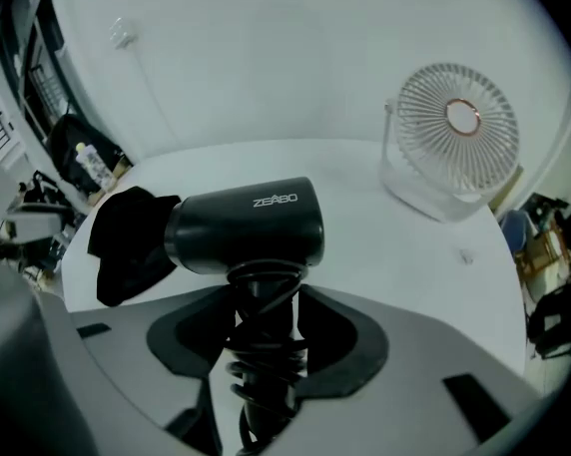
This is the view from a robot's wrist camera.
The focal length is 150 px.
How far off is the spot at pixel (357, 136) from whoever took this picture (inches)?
15.9 inches
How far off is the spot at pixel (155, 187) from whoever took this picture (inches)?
12.7 inches
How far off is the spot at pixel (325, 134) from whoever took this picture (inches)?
16.3 inches
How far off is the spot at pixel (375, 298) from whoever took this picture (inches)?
5.4 inches
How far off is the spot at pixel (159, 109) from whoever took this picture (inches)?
13.2 inches
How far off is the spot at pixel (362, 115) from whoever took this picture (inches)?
13.7 inches
